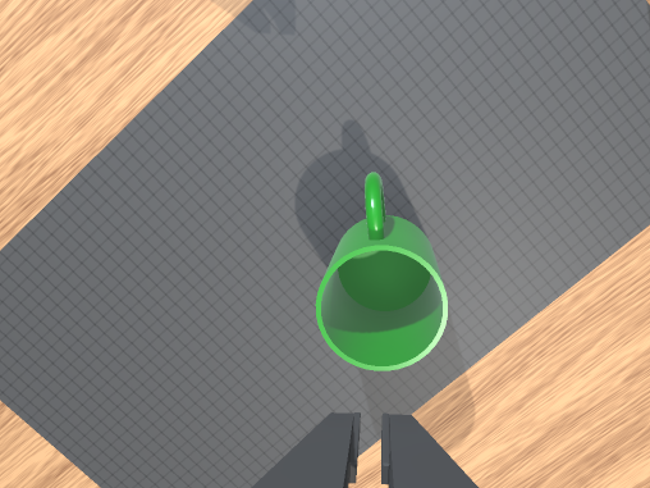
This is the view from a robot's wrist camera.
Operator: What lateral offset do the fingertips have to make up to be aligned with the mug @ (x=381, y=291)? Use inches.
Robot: right: 0.1 inches
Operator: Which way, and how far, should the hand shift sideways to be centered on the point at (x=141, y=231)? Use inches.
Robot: left: 7.0 inches
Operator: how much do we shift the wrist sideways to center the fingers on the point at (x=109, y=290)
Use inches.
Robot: left: 8.1 inches
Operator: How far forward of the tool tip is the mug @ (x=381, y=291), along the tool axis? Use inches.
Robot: ~10.4 inches
